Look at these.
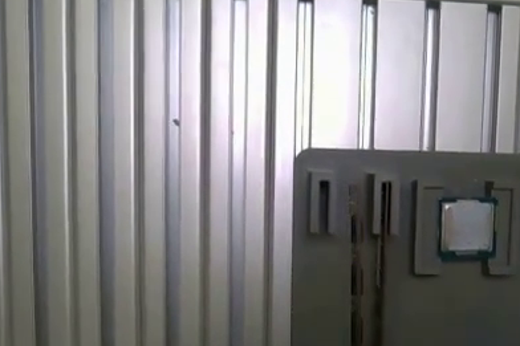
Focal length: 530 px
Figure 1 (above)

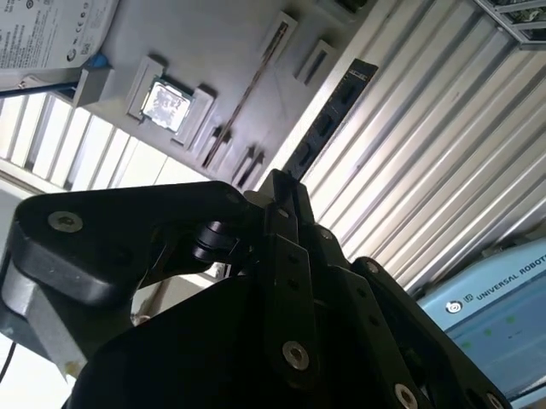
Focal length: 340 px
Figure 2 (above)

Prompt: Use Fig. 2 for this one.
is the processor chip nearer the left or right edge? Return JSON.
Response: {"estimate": "left"}

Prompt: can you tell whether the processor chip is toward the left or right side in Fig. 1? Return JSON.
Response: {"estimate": "right"}

